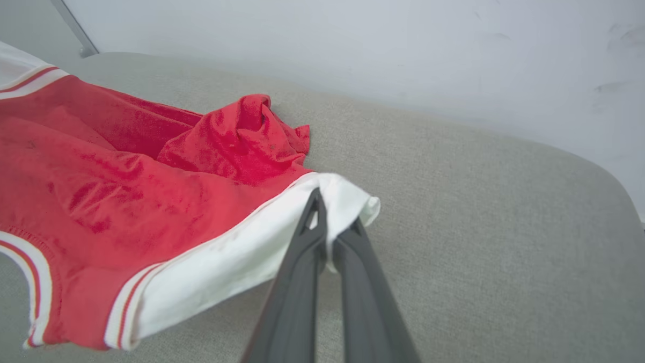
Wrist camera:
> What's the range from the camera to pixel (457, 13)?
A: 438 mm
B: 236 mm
A
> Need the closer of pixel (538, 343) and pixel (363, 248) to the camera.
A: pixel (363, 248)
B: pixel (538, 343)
A
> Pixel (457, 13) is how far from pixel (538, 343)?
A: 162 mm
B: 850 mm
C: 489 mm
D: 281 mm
C
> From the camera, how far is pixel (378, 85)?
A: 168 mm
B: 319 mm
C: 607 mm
C
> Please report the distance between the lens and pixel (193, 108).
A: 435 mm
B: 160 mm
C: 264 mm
A
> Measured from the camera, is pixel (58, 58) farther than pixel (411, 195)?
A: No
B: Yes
B
